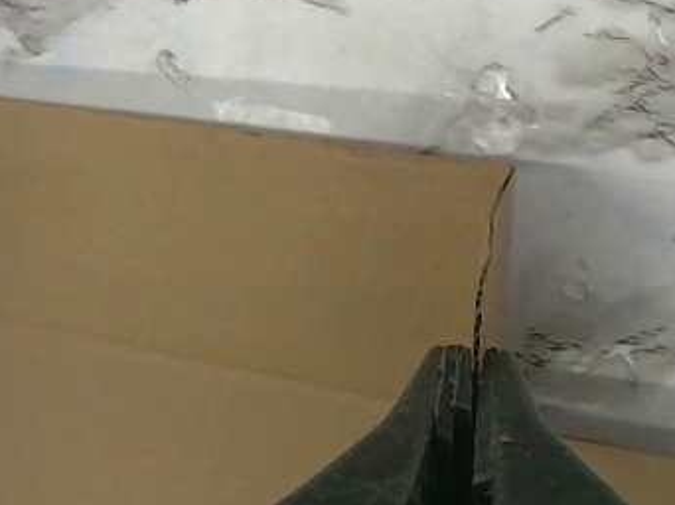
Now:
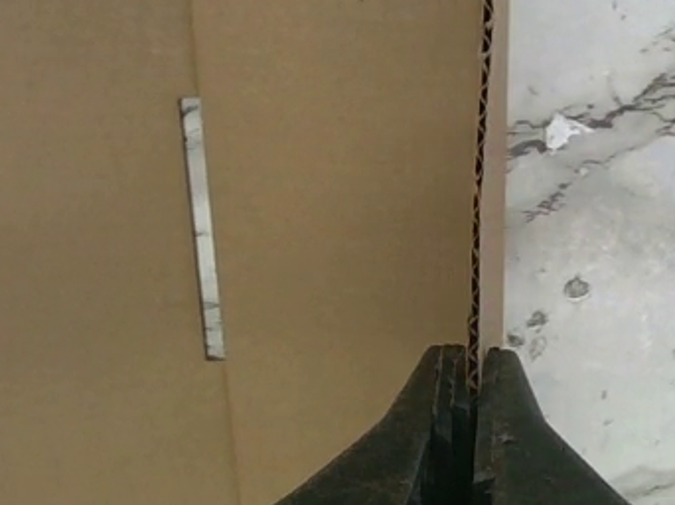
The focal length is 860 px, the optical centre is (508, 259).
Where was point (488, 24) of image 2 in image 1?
out of view
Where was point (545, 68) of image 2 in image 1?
out of view
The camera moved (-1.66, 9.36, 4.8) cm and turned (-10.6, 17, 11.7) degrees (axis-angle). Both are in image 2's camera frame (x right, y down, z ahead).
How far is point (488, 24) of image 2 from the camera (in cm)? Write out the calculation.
Match in image 1: out of view, so can't triangulate
Estimated depth ≈ 18.2 cm
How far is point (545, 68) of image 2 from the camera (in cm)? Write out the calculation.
Match in image 1: out of view, so can't triangulate
Estimated depth ≈ 18.6 cm
